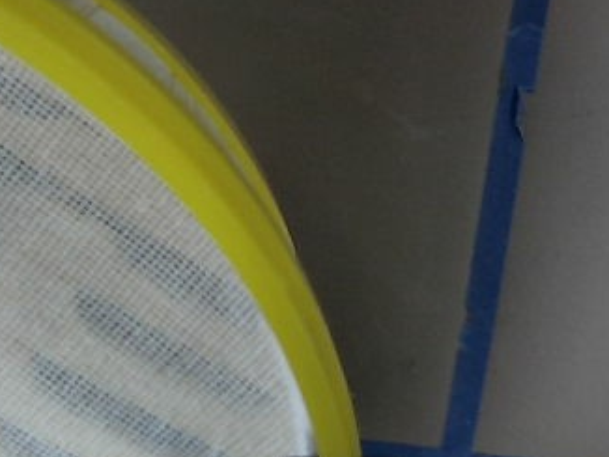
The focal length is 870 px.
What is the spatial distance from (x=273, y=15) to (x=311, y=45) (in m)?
0.014

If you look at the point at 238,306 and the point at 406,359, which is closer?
the point at 238,306

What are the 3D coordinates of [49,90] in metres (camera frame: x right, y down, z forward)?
(-0.041, -0.022, 0.139)

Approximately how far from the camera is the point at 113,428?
0.545ft

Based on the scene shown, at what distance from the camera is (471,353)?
283mm

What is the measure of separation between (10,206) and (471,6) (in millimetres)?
160

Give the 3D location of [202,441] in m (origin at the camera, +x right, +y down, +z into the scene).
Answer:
(-0.019, 0.040, 0.165)

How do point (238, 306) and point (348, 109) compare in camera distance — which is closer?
point (238, 306)

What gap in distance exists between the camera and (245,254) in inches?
4.84

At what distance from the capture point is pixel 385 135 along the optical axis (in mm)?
266

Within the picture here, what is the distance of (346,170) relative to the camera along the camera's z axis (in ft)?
0.878

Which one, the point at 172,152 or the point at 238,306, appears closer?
the point at 172,152

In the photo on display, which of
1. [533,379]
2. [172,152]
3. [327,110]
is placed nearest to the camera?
[172,152]

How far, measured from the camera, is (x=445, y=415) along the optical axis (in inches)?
11.33

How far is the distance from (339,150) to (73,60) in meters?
0.160

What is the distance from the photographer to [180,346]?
0.158 m

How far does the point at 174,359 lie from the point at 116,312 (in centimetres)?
1.4

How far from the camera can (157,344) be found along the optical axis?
0.519 ft

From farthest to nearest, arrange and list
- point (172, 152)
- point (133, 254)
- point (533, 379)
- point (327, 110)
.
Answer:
point (533, 379)
point (327, 110)
point (133, 254)
point (172, 152)

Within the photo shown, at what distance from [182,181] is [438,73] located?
0.160 metres

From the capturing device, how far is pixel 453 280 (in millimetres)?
277

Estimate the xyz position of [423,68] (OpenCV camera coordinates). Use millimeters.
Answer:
(36, -48, 261)
